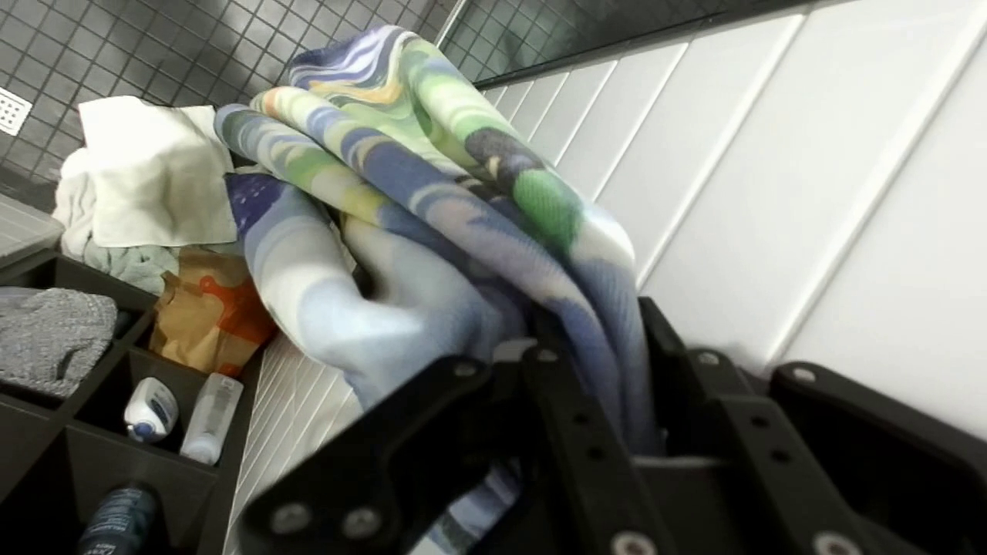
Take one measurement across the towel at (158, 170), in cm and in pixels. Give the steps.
Actual size ≈ 30.2 cm
Edge pixels: (153, 105), (164, 246)
Size in pixels = √((164 - 153)² + (246 - 105)²) = 141 px
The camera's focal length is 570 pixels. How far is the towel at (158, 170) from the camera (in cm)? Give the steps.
Depth = focal length · actual size / size in pixels = 570 · 30.2 / 141 = 122.1 cm
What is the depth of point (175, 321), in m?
1.030
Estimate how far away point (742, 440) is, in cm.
9.2
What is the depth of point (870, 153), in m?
0.176
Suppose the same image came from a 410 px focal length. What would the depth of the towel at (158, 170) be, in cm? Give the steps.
Depth = focal length · actual size / size in pixels = 410 · 30.2 / 141 = 87.8 cm
